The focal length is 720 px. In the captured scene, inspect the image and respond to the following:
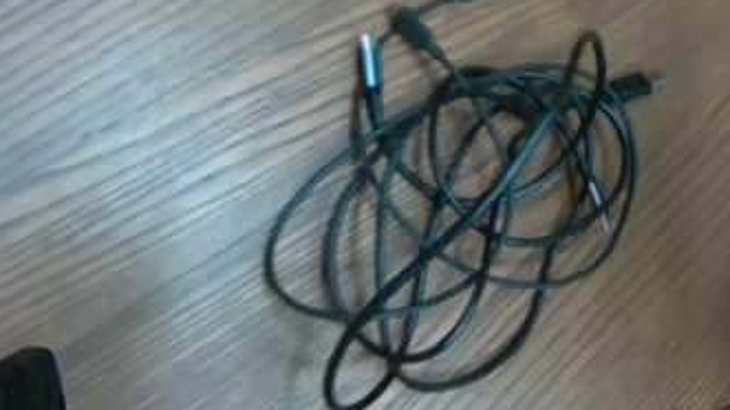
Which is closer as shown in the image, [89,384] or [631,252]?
[89,384]

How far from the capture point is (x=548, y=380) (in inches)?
16.12

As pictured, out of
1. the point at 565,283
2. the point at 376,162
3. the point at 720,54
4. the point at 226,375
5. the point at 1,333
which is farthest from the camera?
the point at 720,54

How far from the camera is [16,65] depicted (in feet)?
1.087

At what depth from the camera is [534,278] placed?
1.346 ft

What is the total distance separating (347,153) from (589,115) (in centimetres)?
14.8

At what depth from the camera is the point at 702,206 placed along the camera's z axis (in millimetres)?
452

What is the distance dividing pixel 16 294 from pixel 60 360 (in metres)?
0.035

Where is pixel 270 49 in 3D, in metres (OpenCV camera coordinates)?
(-0.048, -0.080, 0.368)

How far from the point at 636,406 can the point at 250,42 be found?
12.05 inches

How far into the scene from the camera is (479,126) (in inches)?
15.73

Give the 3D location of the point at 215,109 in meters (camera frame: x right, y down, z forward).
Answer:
(-0.073, -0.048, 0.358)

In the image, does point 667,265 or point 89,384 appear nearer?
point 89,384

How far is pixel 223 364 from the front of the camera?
354 millimetres

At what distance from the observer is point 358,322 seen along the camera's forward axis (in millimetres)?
371

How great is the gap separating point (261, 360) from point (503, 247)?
14.5 cm

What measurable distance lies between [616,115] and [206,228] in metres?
0.246

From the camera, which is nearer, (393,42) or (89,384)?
(89,384)

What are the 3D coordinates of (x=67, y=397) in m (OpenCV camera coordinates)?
(-0.129, 0.084, 0.332)

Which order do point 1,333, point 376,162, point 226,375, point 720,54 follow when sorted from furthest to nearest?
1. point 720,54
2. point 376,162
3. point 226,375
4. point 1,333

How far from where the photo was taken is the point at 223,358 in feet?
1.162

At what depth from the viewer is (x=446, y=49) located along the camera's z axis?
0.401 m

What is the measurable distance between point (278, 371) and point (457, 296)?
0.102m
